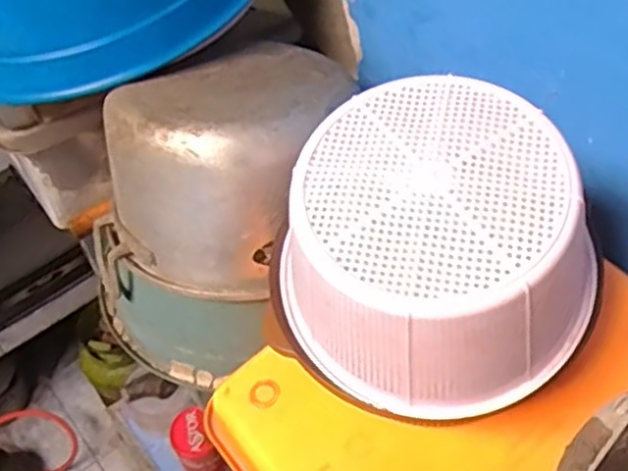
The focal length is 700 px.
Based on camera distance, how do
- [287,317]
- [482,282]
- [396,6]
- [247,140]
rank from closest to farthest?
[482,282] → [287,317] → [247,140] → [396,6]

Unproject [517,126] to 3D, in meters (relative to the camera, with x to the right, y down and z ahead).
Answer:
(0.119, -0.064, 0.407)

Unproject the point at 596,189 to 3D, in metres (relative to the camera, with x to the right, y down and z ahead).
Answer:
(0.253, -0.041, 0.622)

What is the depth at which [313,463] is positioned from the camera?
51.7cm

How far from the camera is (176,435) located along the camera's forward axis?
126.6cm

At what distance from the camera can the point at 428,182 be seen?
0.39 meters

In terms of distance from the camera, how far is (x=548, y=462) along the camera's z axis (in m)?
0.49

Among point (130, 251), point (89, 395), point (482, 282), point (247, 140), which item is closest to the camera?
point (482, 282)

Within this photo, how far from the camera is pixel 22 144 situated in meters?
0.68

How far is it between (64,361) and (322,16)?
2.08 m

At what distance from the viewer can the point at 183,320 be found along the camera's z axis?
66.0 cm

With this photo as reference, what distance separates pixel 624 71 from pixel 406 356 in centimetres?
31.1

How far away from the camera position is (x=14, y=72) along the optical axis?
2.026 ft

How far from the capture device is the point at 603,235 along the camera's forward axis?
644mm

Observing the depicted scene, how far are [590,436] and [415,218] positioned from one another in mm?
211

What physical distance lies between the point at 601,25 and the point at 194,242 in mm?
368

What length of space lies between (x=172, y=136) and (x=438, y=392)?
11.08 inches

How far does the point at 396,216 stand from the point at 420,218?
0.043ft

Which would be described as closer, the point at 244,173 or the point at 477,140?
the point at 477,140

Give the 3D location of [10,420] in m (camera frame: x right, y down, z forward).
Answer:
(-1.030, 0.628, 2.433)

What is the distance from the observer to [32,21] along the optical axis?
0.60 metres

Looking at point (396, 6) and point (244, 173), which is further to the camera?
point (396, 6)

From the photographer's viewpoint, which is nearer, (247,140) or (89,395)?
(247,140)
